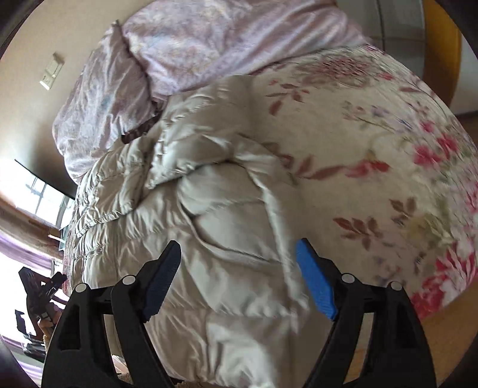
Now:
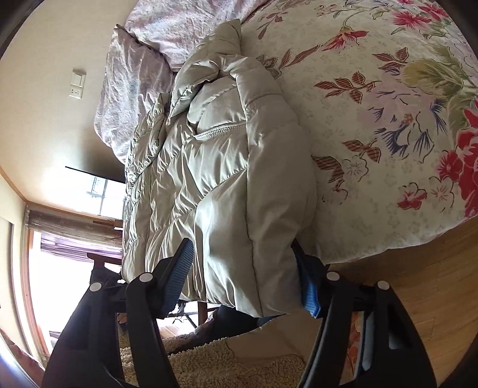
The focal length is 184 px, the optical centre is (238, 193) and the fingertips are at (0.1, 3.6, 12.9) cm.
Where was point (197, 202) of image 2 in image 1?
[198, 307]
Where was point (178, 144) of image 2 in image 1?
[162, 222]
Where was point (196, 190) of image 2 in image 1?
[199, 297]
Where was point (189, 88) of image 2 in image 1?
[191, 165]
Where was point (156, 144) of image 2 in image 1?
[131, 204]
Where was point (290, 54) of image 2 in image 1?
[312, 163]
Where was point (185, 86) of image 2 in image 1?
[187, 160]
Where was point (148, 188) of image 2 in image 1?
[115, 250]
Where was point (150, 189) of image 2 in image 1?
[118, 254]
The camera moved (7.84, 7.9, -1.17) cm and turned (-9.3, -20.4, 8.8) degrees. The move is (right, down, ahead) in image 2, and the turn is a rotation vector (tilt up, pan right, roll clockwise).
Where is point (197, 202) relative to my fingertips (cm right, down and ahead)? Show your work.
Same point in image 1: (198, 307)
Lens distortion: noticeable, but triangulation still works here
Without the rotation = (198, 307) rotated by (9.3, 20.4, -8.8) degrees = (279, 269)
Disparity in x = 279 - 197 = 82 px
Pixels from centre = 279 - 238 = 41 px
Depth = (focal length · move right - pixels from centre · move ahead) / disparity = (184 · 7.84 - 41 · (-1.17)) / 82 = (1442.56 - (-47.97)) / 82 = 1490.53 / 82 = 18.2 cm
Right of the camera = (x - centre x) · depth / focal length = (197 - 238) · 18.2 / 184 = -4.1 cm
Down from the camera = (y - centre y) · depth / focal length = (202 - 193) · 18.2 / 184 = 0.9 cm
Offset = (right, down, depth) - fingertips = (-4.1, 0.9, 18.2) - (0.1, 3.6, 12.9) = (-4.2, -2.7, 5.3) cm
Would closing now pinch that exact spot? no
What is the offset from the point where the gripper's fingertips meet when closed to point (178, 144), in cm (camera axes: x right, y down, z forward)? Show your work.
Same point in image 1: (162, 222)
Lens distortion: small
Without the rotation = (162, 222) rotated by (9.3, 20.4, -8.8) degrees = (234, 196)
Disparity in x = 234 - 178 = 56 px
Pixels from centre = 234 - 238 = -4 px
Depth = (focal length · move right - pixels from centre · move ahead) / disparity = (184 · 7.84 - (-4) · (-1.17)) / 56 = (1442.56 - 4.68) / 56 = 1437.88 / 56 = 25.7 cm
Right of the camera ≈ -9.0 cm
Down from the camera ≈ -7.3 cm
Offset = (right, down, depth) - fingertips = (-9.0, -7.3, 25.7) - (0.1, 3.6, 12.9) = (-9.1, -10.9, 12.8) cm
Would closing now pinch that exact spot? no
